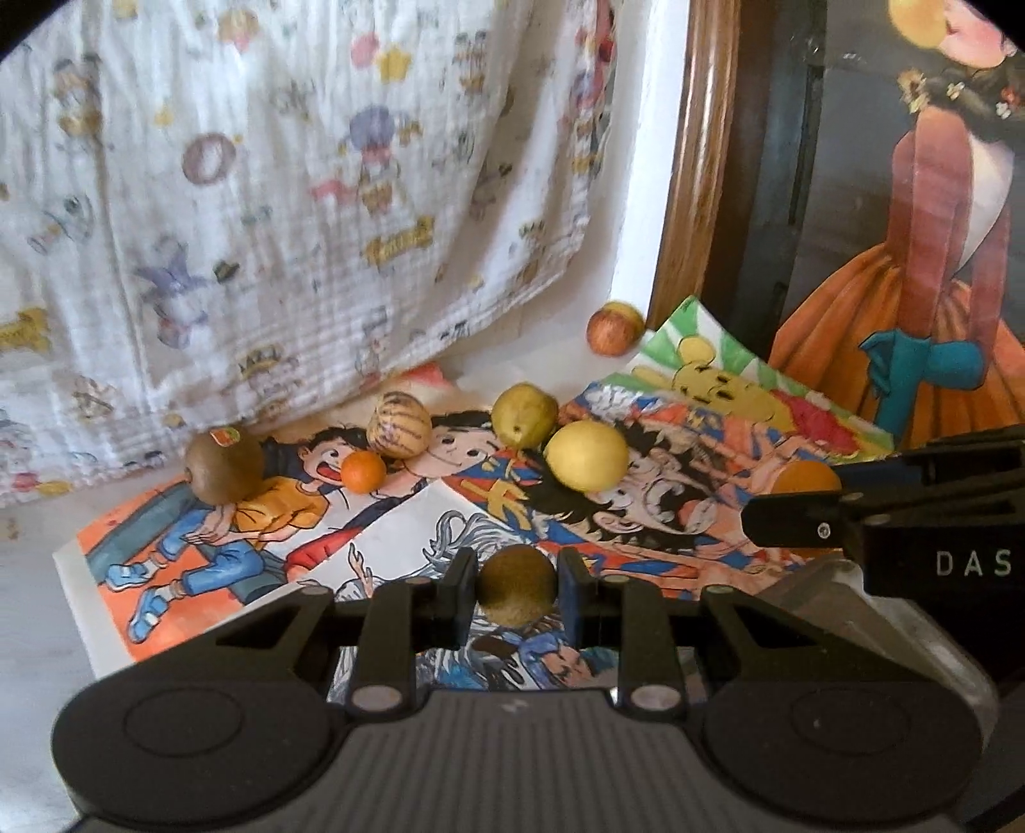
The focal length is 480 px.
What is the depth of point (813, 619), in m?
0.264
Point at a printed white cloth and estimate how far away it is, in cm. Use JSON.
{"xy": [257, 209], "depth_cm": 24.8}
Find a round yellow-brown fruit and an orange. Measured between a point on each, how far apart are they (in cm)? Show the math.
Round yellow-brown fruit: at (585, 455), depth: about 35.0 cm
Orange: at (360, 473), depth: about 33.0 cm
Gap in the image plane: about 16.3 cm
Depth gap = 35.0 - 33.0 = 2.0 cm
Distance = sqrt(gap in the image plane^2 + depth gap^2) = sqrt(16.3^2 + 2.0^2) = 16.4 cm
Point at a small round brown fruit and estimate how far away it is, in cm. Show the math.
Location: (517, 582)
Edge pixels: (499, 551), (534, 620)
Span in the image = sqrt((534 - 499)^2 + (620 - 551)^2) = 77 px
Real span: about 2.4 cm
Distance = focal length * real span / span in the image = 480 * 2.4 / 77 = 15.0 cm
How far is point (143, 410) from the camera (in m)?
0.245
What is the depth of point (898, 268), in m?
0.569
